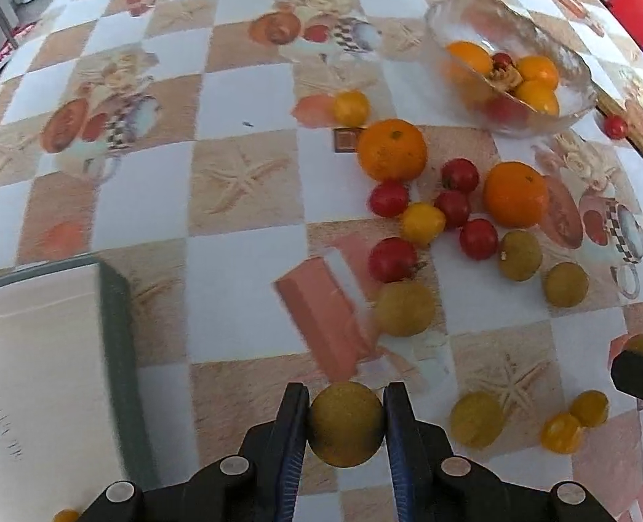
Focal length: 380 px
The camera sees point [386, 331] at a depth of 16.7 cm.
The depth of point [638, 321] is 18.2 cm.
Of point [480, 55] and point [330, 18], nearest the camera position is point [480, 55].
